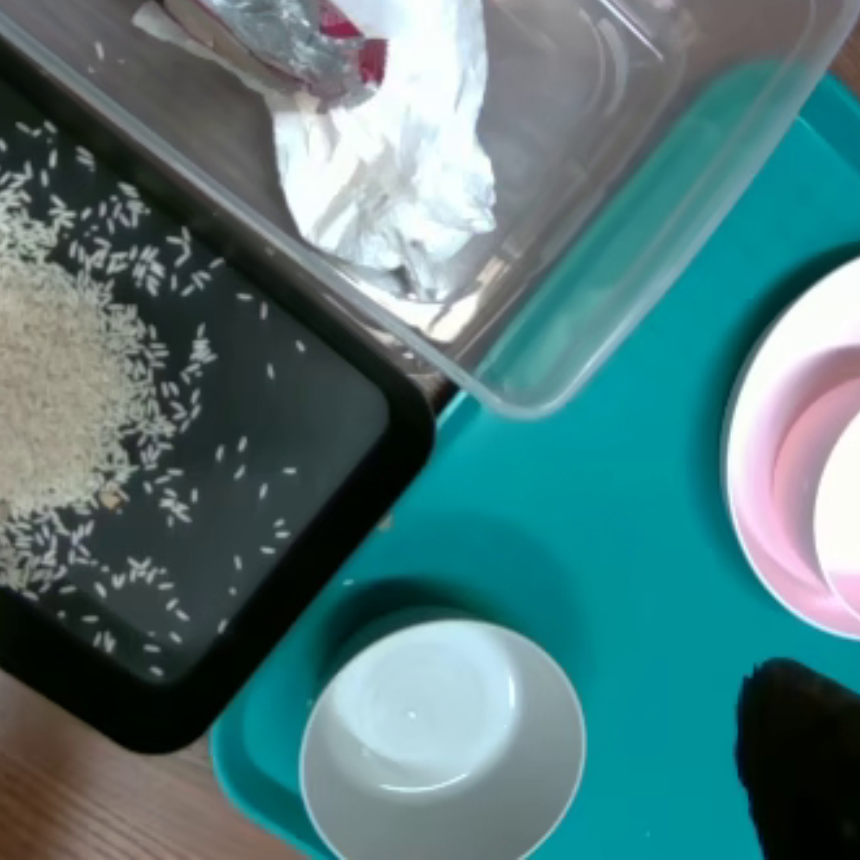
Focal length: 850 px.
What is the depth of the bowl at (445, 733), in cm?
35.8
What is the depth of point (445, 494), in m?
0.377
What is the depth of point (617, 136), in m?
0.357
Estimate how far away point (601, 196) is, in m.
0.357
